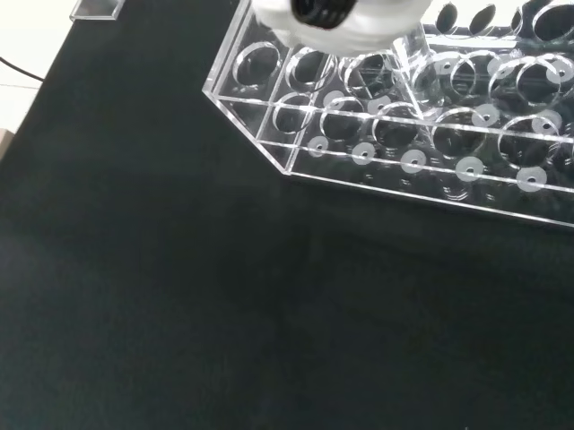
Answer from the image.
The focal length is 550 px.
Question: Find the distance between point (474,350) and the camera.
(A) 3.8 inches (B) 8.2 inches (C) 1.8 inches
Answer: B

Question: Find the distance between point (369,75) and the camera.
(A) 28.5 inches (B) 14.5 inches (C) 10.3 inches (D) 20.3 inches
Answer: C

Question: Find the distance between point (163,327) and the camera.
(A) 20.2 inches (B) 10.7 inches
Answer: B

Question: Find the distance between point (57,343) and the camera.
(A) 4.8 inches (B) 11.6 inches (C) 7.5 inches
Answer: B

Question: Find the distance between point (324,410) and the camera.
(A) 8.8 inches (B) 4.3 inches (C) 18.1 inches (D) 37.1 inches
Answer: A

Question: Find the distance between point (547,237) and the camera.
(A) 28.5 inches (B) 8.4 inches (C) 15.4 inches
Answer: B

